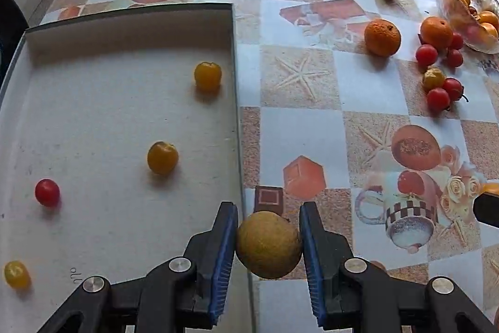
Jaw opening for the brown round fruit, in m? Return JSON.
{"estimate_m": 0.026}
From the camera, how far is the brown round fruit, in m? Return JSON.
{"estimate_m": 0.099}
